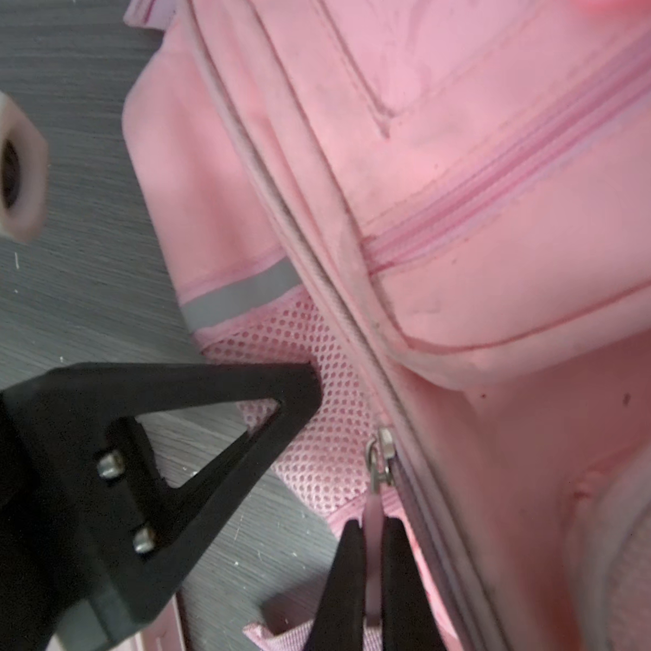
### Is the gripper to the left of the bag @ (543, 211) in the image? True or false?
True.

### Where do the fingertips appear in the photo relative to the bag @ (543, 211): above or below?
The fingertips appear below the bag @ (543, 211) in the photo.

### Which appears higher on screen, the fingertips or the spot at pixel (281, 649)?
The fingertips are higher in the image.

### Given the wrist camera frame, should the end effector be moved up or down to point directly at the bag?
Should be up.

